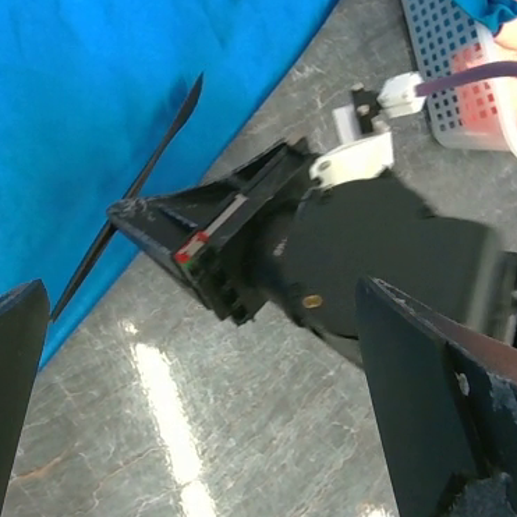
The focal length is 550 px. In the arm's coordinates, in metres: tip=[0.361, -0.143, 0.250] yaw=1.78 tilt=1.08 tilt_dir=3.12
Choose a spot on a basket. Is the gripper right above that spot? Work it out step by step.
Basket: pixel (446, 36)
Going straight down, the gripper lands at: (64, 301)
Offset right in the picture: about 0.304 m
Offset up in the picture: about 0.225 m
Picture right, in the arm's axes = (cos(yaw), sin(yaw)) = (cos(1.78), sin(1.78)) = (-0.208, 0.978)
Picture up, in the arm's axes = (-sin(yaw), cos(yaw)) = (-0.978, -0.208)
Move = offset right * picture right + offset up * picture up = 0.304 * (-0.208, 0.978) + 0.225 * (-0.978, -0.208) = (-0.283, 0.251) m
New position = tip + move = (0.361, -0.143) + (-0.283, 0.251) = (0.078, 0.108) m
Length of the move = sqrt((-0.283)^2 + 0.251^2) = 0.378 m
Lined up (within 0.02 m)? 0.378 >= 0.02, so no
